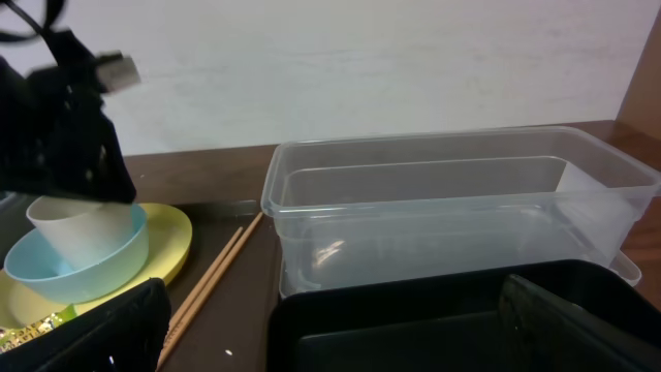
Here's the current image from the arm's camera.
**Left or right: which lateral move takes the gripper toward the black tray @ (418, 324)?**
Right.

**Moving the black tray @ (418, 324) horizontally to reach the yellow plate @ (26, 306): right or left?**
Left.

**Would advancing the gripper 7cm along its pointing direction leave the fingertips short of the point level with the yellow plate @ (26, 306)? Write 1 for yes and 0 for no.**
1

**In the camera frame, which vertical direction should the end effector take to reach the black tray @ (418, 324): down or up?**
Down.

